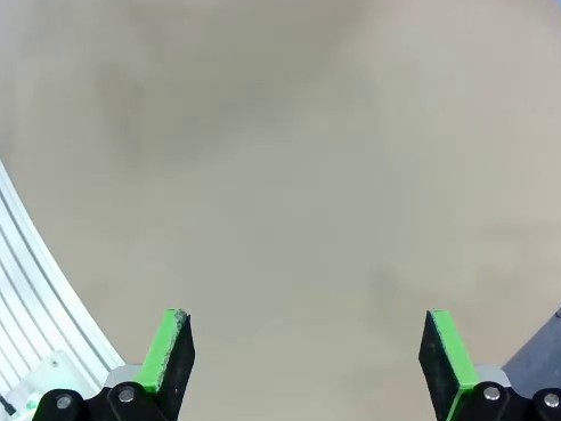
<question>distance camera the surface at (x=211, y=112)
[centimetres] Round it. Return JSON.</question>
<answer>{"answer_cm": 36}</answer>
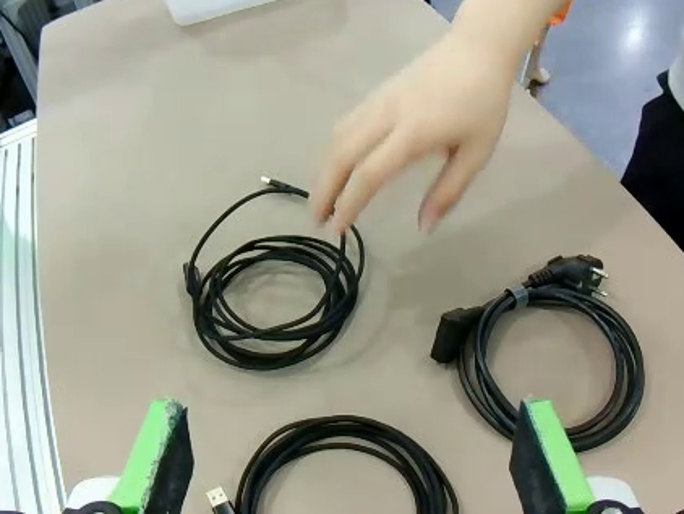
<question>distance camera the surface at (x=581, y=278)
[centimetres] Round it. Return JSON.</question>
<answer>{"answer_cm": 48}</answer>
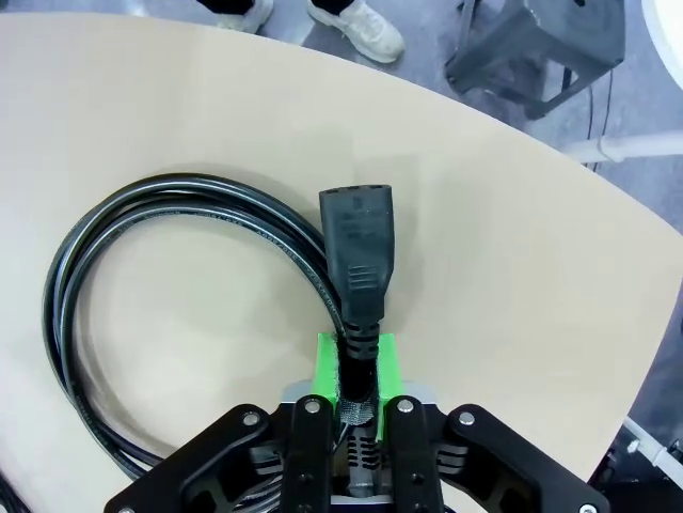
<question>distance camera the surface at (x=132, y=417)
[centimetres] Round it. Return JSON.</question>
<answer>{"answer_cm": 16}</answer>
